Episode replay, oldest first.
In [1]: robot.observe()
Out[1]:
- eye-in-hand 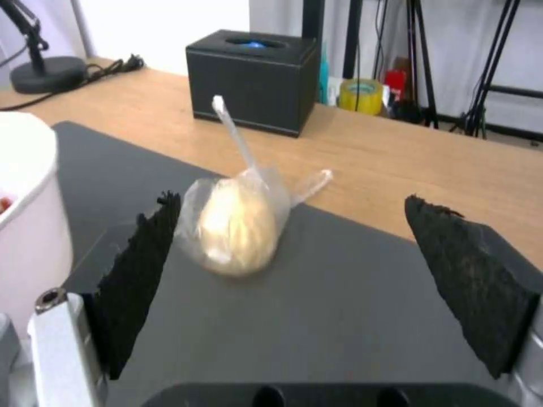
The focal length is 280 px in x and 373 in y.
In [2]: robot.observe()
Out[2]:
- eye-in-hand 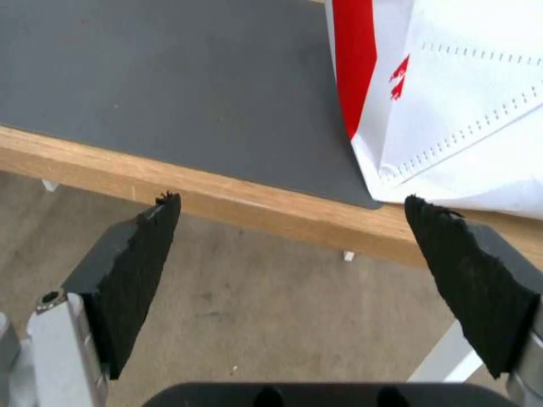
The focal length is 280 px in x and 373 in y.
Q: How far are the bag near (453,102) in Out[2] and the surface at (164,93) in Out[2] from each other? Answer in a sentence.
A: The direct distance between the bag near (453,102) in Out[2] and the surface at (164,93) in Out[2] works out to 0.262 m.
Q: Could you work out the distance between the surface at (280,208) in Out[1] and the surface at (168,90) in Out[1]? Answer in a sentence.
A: The distance of the surface at (280,208) in Out[1] from the surface at (168,90) in Out[1] is about 0.475 m.
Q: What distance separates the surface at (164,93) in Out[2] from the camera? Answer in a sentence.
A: Along the camera's viewing axis, the surface at (164,93) in Out[2] is 0.290 m out.
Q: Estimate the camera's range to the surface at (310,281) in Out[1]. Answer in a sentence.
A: In camera coordinates, the surface at (310,281) in Out[1] has a depth of 0.270 m.
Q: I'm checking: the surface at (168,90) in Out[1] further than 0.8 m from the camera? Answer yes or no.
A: No.
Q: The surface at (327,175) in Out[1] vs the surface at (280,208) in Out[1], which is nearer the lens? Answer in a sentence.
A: The surface at (327,175) in Out[1] and the surface at (280,208) in Out[1] differ in depth, and the closer of them is the surface at (280,208) in Out[1].
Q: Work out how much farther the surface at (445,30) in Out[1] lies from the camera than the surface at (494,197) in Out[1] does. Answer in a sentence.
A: The depth of the surface at (445,30) in Out[1] minus the depth of the surface at (494,197) in Out[1] comes out to 2.190 m.
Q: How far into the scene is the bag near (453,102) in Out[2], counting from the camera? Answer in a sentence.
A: The range from the camera to the bag near (453,102) in Out[2] is 0.190 m.
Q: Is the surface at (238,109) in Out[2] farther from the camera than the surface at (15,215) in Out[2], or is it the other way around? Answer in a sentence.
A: Measured from the camera, the farther of the surface at (238,109) in Out[2] and the surface at (15,215) in Out[2] is the surface at (15,215) in Out[2].
